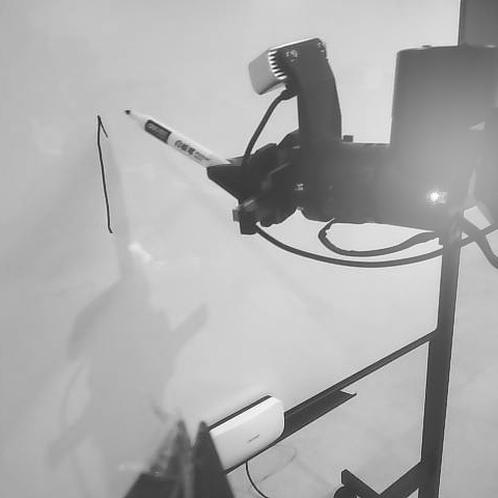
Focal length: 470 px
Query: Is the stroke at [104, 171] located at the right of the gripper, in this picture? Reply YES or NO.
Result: NO.
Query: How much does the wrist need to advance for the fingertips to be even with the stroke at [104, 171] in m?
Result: 0.395
